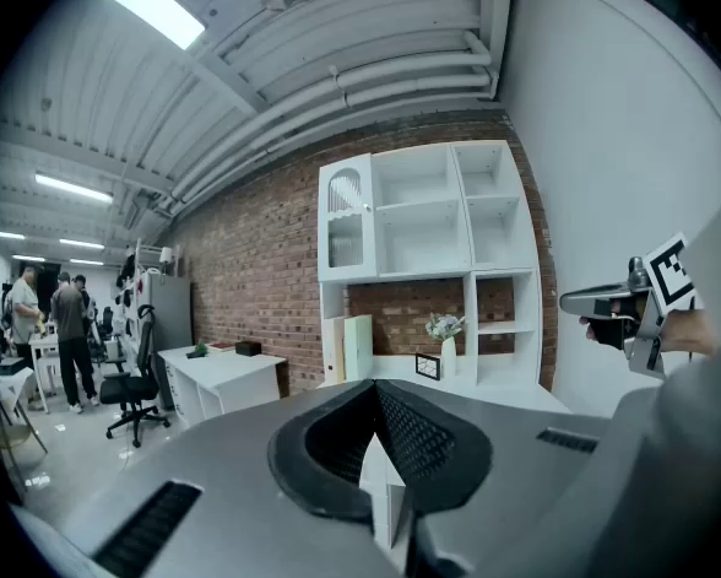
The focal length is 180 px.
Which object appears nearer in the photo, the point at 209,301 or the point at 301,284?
the point at 301,284

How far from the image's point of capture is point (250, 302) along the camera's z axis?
1497mm

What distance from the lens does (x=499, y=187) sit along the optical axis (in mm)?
778

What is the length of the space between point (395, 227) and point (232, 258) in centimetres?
156.0

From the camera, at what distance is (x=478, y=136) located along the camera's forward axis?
36.17 inches

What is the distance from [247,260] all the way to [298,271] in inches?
24.17

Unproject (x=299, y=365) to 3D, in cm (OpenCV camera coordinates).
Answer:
(-45.6, 56.6, 130.6)

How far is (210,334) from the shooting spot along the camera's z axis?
5.682 feet

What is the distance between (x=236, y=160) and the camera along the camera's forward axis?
1.376 m

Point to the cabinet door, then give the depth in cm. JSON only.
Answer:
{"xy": [346, 226], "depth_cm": 86.4}

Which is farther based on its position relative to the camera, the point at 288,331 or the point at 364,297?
the point at 288,331

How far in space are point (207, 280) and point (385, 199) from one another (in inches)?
80.07

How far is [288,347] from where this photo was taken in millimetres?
1344

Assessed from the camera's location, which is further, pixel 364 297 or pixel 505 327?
pixel 364 297

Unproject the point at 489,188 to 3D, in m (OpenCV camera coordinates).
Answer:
(0.739, -0.586, 0.852)

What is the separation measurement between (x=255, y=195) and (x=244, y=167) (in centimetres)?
43.3

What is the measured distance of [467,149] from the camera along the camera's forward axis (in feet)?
2.306

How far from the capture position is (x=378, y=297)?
1121 millimetres
